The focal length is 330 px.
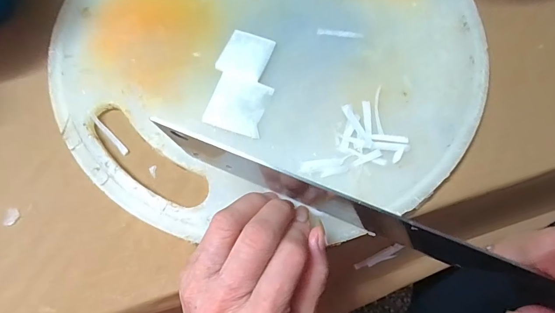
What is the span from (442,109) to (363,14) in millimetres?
104

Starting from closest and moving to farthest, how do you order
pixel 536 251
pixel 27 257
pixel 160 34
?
pixel 536 251
pixel 27 257
pixel 160 34

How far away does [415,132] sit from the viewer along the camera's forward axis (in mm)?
245

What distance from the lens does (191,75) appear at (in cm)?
26.1

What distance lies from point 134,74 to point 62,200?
10.7cm

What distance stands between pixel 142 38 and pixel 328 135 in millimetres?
172

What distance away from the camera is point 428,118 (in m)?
0.250

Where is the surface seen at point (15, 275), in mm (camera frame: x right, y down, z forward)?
(-171, 78, 218)

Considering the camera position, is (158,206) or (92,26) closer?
(158,206)

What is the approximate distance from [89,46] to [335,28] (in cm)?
20.2

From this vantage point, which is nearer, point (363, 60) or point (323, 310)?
point (363, 60)

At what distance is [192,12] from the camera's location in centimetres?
28.3

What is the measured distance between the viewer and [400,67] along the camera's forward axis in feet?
0.867

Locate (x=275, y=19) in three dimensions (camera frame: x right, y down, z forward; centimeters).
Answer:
(-0.2, -11.5, 28.0)

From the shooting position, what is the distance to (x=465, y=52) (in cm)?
27.0

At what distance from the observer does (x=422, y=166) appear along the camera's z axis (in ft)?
0.774

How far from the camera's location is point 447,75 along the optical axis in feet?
0.865

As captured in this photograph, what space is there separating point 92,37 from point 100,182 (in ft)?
0.414

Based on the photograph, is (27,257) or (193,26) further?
(193,26)

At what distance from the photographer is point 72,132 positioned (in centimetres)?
24.3

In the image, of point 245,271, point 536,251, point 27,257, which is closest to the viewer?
point 536,251

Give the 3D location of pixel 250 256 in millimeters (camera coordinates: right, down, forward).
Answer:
(-14, 51, 170)

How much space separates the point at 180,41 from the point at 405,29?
18.7 centimetres
